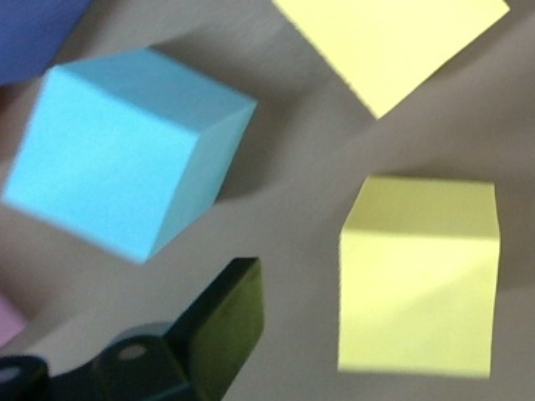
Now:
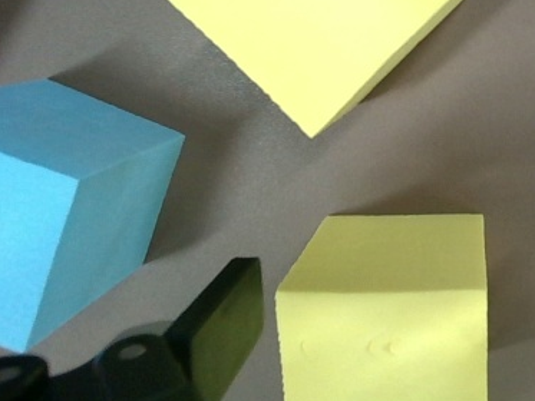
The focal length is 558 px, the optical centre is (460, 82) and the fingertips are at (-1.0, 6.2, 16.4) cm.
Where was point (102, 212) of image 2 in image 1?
[203, 161]
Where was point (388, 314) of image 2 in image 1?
[423, 254]
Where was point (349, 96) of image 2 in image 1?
[412, 90]
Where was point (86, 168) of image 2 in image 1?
[200, 126]
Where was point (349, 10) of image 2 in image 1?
[418, 27]
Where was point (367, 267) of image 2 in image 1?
[407, 217]
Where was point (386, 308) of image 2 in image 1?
[421, 249]
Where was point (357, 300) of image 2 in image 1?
[402, 241]
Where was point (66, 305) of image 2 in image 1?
[172, 230]
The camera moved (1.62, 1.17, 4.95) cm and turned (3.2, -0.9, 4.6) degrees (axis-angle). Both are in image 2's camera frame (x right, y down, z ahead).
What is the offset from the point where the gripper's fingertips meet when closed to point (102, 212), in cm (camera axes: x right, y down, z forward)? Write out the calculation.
Same point in image 1: (203, 161)
Lens distortion: small
Corrected for the turn = (203, 161) rotated by (-3.2, 0.9, -4.6) degrees = (219, 213)
Disparity in x = 219 - 102 = 117 px
Pixels from centre = 219 - 460 = -241 px
Depth = (focal length * move right - pixels from centre * move ahead) / disparity = (558 * 1.62 - (-241) * 4.95) / 117 = (903.96 - (-1192.95)) / 117 = 2096.91 / 117 = 17.9 cm
Right of the camera: about -11.6 cm
Down from the camera: about 4.3 cm
Offset = (right, down, depth) - fingertips = (-11.6, 4.3, 17.9) - (-1.0, 6.2, 16.4) = (-10.6, -1.9, 1.5) cm
Would the fingertips close on that exact spot? no
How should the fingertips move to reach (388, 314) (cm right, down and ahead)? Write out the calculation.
Same point in image 1: (423, 254)
Lens distortion: small
Corrected for the turn = (423, 254) rotated by (-3.2, 0.9, -4.6) degrees = (447, 291)
Disparity in x = 447 - 388 = 59 px
Pixels from centre = 447 - 460 = -13 px
Depth = (focal length * move right - pixels from centre * move ahead) / disparity = (558 * 1.62 - (-13) * 4.95) / 59 = (903.96 - (-64.35)) / 59 = 968.31 / 59 = 16.4 cm
Right of the camera = (x - centre x) * depth / focal length = (388 - 460) * 16.4 / 558 = -2.1 cm
Down from the camera = (y - centre y) * depth / focal length = (314 - 82) * 16.4 / 558 = 6.8 cm
Offset = (right, down, depth) - fingertips = (-2.1, 6.8, 16.4) - (-1.0, 6.2, 16.4) = (-1.1, 0.6, 0.0) cm
Would the fingertips close on that exact spot? yes
